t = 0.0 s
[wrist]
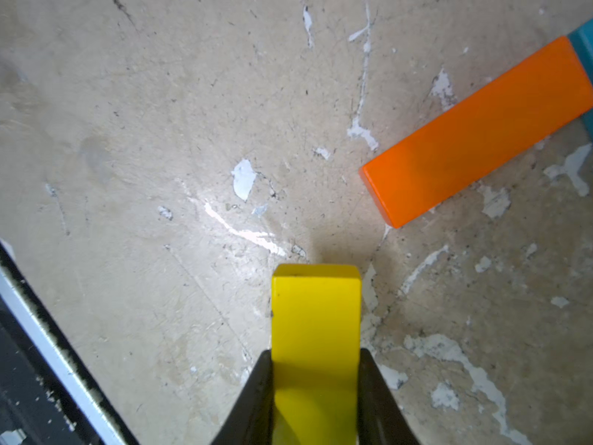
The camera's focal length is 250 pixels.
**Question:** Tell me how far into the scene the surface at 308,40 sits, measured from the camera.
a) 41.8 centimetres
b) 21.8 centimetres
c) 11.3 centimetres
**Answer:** c)

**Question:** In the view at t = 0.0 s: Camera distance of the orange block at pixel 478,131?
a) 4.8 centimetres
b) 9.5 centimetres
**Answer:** b)

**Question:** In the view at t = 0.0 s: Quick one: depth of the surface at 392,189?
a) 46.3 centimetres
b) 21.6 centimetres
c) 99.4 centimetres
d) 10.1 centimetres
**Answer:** d)

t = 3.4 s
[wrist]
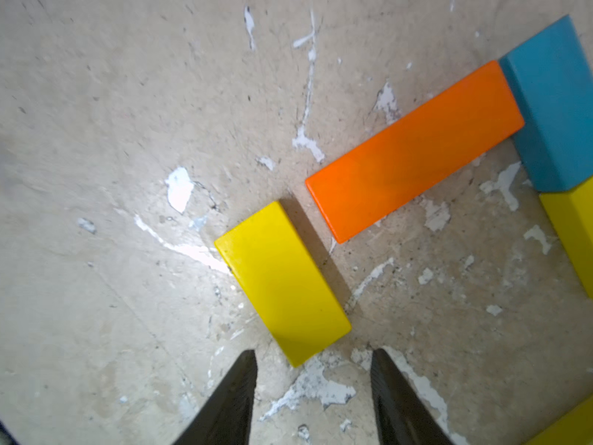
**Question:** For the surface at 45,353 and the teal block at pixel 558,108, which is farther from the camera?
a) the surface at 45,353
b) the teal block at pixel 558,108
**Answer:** a)

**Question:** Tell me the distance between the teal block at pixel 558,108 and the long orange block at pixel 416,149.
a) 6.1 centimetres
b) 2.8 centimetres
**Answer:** a)

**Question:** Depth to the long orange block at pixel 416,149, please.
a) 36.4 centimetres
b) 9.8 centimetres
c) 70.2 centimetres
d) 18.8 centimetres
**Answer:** b)

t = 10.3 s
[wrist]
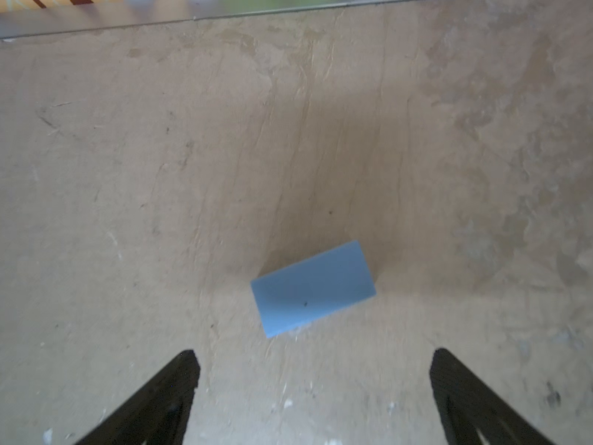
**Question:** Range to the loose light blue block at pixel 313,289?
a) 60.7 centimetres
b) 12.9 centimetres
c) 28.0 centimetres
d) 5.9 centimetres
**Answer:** b)

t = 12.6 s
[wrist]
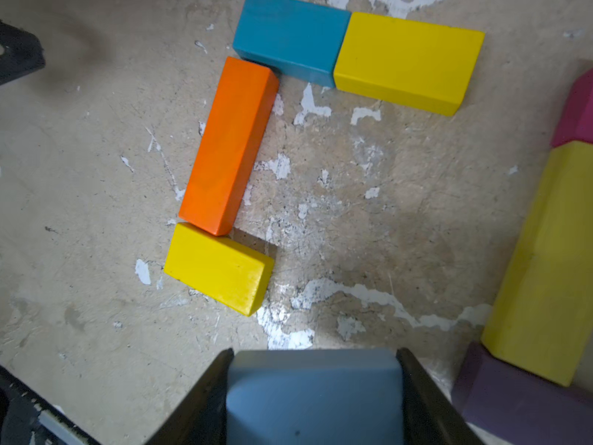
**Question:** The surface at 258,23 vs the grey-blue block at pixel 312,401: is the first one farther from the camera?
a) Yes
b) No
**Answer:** a)

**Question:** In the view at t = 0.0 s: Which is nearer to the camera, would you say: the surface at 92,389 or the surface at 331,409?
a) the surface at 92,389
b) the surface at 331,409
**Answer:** b)

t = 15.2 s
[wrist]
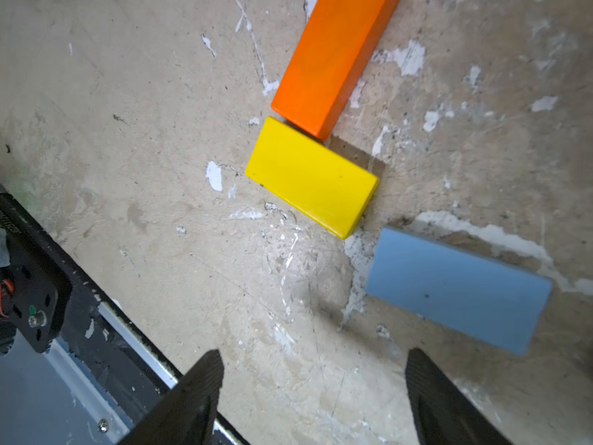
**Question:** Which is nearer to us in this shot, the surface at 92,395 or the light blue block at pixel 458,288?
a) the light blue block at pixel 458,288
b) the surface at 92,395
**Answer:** a)

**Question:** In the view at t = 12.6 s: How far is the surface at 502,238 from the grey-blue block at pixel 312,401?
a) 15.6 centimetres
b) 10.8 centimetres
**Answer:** b)

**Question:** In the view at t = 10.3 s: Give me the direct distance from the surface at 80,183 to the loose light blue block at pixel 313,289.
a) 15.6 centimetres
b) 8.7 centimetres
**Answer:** a)

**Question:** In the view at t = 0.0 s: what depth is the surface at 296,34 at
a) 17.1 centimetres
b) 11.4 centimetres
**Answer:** b)

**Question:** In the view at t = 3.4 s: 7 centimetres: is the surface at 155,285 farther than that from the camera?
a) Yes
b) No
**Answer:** a)

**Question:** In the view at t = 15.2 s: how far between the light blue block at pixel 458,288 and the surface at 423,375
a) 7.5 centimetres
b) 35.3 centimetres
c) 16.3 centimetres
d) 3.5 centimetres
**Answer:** d)

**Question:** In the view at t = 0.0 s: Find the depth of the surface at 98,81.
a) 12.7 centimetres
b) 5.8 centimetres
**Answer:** a)

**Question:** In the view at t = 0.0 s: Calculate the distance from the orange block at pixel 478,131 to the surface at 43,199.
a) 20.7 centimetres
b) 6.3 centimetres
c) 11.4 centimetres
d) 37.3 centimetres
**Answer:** a)

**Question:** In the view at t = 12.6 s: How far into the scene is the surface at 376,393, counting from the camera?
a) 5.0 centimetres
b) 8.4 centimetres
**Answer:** b)

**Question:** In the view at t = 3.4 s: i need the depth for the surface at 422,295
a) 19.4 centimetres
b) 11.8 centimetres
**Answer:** b)

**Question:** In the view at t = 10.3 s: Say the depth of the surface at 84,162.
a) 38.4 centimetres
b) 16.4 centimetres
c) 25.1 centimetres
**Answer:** b)

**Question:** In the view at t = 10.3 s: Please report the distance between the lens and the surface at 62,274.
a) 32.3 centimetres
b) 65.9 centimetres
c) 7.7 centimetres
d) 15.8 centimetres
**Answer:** d)

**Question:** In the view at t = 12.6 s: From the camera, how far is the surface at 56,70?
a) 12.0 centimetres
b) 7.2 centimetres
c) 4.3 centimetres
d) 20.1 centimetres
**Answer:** d)

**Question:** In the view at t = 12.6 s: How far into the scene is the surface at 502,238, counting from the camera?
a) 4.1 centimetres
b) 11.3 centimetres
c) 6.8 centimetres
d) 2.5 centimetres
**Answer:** b)

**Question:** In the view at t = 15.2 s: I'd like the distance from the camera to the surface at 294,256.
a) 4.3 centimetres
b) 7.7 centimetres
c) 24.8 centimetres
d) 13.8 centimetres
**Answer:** d)

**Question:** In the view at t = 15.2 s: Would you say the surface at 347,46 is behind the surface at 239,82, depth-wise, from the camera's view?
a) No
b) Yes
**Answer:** a)

